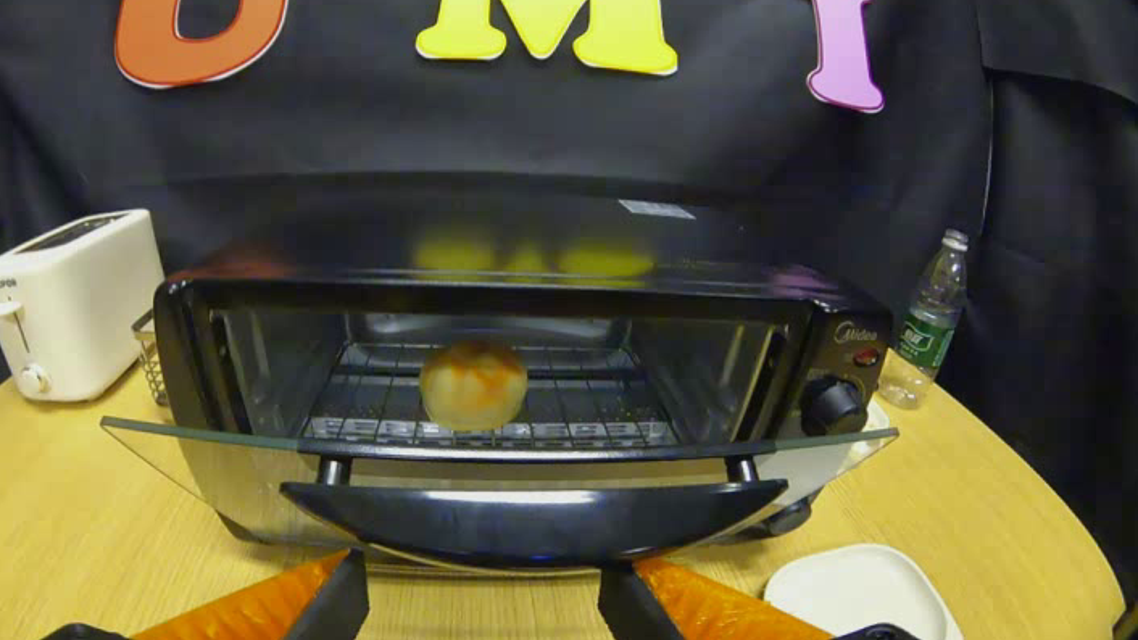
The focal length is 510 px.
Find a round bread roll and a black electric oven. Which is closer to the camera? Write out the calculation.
Round bread roll: pixel (476, 384), depth ≈ 28.0 cm
Black electric oven: pixel (519, 303), depth ≈ 16.8 cm
Depths: 16.8 < 28.0
Closer to the camera: black electric oven
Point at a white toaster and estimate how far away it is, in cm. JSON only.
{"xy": [71, 302], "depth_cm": 32.1}
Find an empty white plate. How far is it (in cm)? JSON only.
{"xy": [858, 589], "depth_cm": 21.8}
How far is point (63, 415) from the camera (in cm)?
33.4
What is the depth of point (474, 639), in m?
0.213
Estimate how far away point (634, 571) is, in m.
0.125
